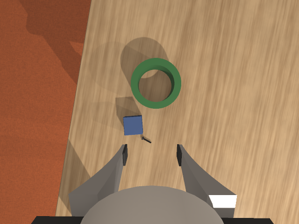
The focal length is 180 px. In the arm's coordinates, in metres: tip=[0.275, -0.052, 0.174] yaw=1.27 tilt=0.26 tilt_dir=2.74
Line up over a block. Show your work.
Block: pixel (132, 125)
Spot straight below the gripper: (149, 121)
Gap right in the image ≈ -0.036 m
Gap up in the image ≈ -0.004 m
Image right, in the arm's axes = (cos(yaw), sin(yaw)) = (cos(1.27), sin(1.27)) = (0.296, 0.955)
Image up, in the arm's axes = (-sin(yaw), cos(yaw)) = (-0.955, 0.296)
Move = gap right · image right + gap up · image up = -0.036 · (0.296, 0.955) + (-0.004) · (-0.955, 0.296) = (-0.007, -0.036) m
Goal = tip + move = (0.275, -0.052) + (-0.007, -0.036) = (0.268, -0.088) m
Length of the move = √((-0.007)² + (-0.036)²) = 0.037 m
Lined up already (within 0.02 m)? 0.037 ≥ 0.02, so no
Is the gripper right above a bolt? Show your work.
Bolt: pixel (146, 140)
Spot straight below the gripper: (149, 121)
Gap right in the image ≈ -0.007 m
Gap up in the image ≈ -0.043 m
Image right, in the arm's axes = (cos(yaw), sin(yaw)) = (cos(1.27), sin(1.27)) = (0.296, 0.955)
Image up, in the arm's axes = (-sin(yaw), cos(yaw)) = (-0.955, 0.296)
Move = gap right · image right + gap up · image up = -0.007 · (0.296, 0.955) + (-0.043) · (-0.955, 0.296) = (0.039, -0.019) m
Goal = tip + move = (0.275, -0.052) + (0.039, -0.019) = (0.314, -0.071) m
Length of the move = √(0.039² + (-0.019)²) = 0.043 m
Lined up (within 0.02 m)? 0.043 ≥ 0.02, so no
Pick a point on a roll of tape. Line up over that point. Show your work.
Roll of tape: pixel (162, 67)
Spot straight below the gripper: (149, 121)
Gap right in the image ≈ 0.028 m
Gap up in the image ≈ 0.118 m
Image right, in the arm's axes = (cos(yaw), sin(yaw)) = (cos(1.27), sin(1.27)) = (0.296, 0.955)
Image up, in the arm's axes = (-sin(yaw), cos(yaw)) = (-0.955, 0.296)
Move = gap right · image right + gap up · image up = 0.028 · (0.296, 0.955) + 0.118 · (-0.955, 0.296) = (-0.104, 0.062) m
Goal = tip + move = (0.275, -0.052) + (-0.104, 0.062) = (0.171, 0.010) m
Length of the move = √((-0.104)² + 0.062²) = 0.121 m
Lined up already (within 0.02 m)? 0.121 ≥ 0.02, so no
